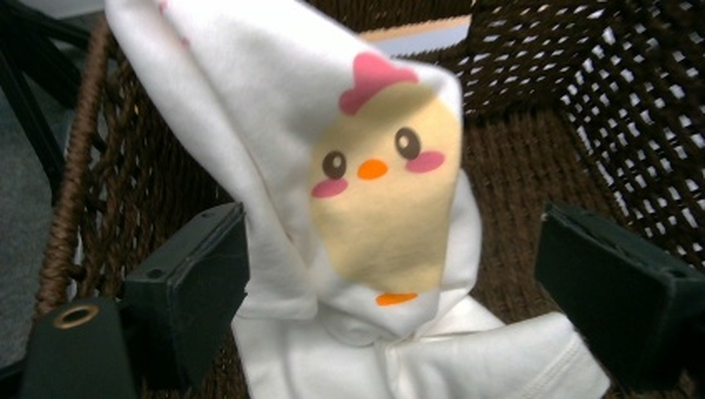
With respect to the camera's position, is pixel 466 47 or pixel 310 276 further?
pixel 466 47

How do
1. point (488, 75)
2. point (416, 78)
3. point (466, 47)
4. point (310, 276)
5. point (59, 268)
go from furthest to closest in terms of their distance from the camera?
point (488, 75)
point (466, 47)
point (310, 276)
point (416, 78)
point (59, 268)

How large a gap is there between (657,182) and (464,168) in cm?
10.2

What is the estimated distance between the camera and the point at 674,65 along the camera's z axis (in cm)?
17.2

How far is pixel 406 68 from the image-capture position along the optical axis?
5.23 inches

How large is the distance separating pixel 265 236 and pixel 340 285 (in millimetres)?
49

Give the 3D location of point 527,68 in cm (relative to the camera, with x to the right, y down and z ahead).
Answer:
(11.0, -8.2, 22.6)

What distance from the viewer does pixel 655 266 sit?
6.3cm

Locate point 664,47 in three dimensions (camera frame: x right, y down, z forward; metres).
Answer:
(0.153, -0.075, 0.176)

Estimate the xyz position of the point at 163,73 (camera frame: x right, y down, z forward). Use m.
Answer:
(-0.059, -0.040, 0.113)

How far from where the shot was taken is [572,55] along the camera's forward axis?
0.22 metres

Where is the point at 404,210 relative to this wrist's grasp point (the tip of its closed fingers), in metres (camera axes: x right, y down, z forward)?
(0.011, -0.003, 0.032)

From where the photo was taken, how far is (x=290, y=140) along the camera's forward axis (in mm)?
133

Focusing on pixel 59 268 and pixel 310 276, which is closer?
pixel 59 268

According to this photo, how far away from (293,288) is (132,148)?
0.09 meters

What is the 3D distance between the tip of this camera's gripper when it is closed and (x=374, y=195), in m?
0.04

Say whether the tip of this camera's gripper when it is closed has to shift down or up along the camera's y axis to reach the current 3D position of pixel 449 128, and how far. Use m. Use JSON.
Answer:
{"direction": "up", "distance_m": 0.036}

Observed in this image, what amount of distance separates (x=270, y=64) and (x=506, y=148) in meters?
0.18

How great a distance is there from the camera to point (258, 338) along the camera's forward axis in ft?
0.65

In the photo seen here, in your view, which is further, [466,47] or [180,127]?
[466,47]

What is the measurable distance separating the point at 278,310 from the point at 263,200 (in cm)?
5.4

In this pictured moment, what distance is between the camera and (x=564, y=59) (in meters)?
0.22

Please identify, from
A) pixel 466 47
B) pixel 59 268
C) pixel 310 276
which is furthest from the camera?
pixel 466 47

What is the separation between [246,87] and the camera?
0.12 metres

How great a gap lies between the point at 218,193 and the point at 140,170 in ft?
0.28

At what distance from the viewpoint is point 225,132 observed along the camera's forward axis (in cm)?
12.1

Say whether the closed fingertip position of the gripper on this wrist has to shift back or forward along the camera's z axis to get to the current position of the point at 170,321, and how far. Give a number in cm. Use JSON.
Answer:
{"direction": "back", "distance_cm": 5.2}
